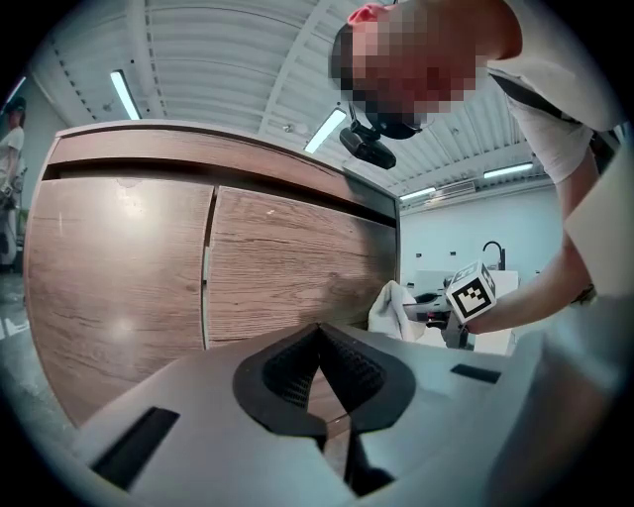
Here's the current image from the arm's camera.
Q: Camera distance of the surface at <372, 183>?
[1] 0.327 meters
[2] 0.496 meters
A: [1] 0.327 meters
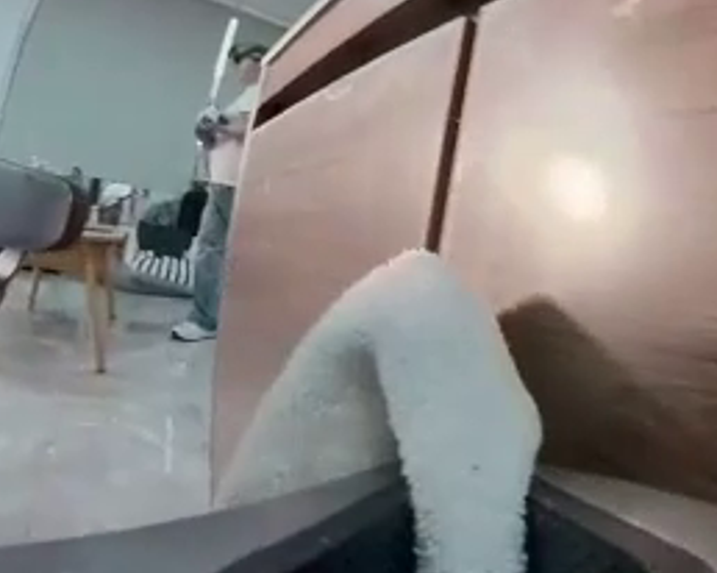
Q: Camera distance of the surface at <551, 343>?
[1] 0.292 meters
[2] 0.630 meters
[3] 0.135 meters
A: [3] 0.135 meters
